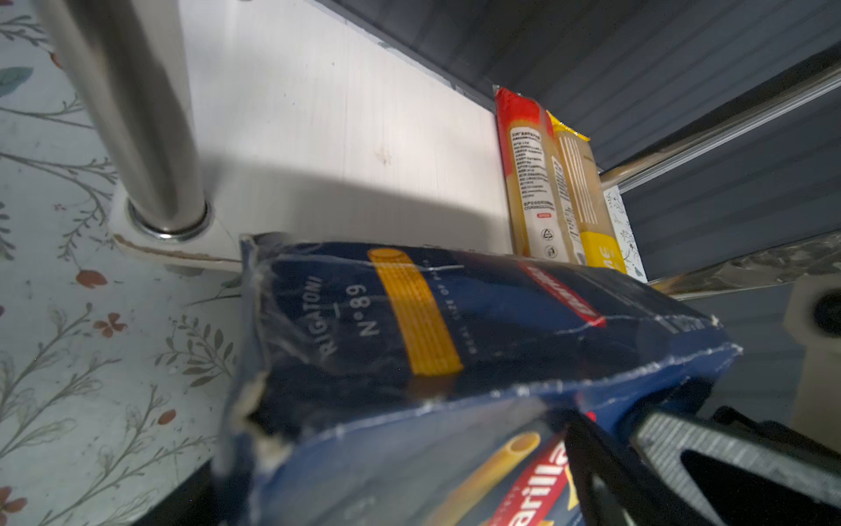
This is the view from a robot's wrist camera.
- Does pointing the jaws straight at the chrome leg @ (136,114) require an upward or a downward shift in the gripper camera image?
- Up
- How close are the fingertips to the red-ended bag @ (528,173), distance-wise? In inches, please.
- 9.9 inches
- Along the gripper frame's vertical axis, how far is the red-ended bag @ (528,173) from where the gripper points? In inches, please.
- Up: 1.3 inches
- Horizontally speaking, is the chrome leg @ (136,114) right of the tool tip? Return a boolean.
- False
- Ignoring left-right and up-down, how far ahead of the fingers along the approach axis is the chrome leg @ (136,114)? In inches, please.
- 0.9 inches
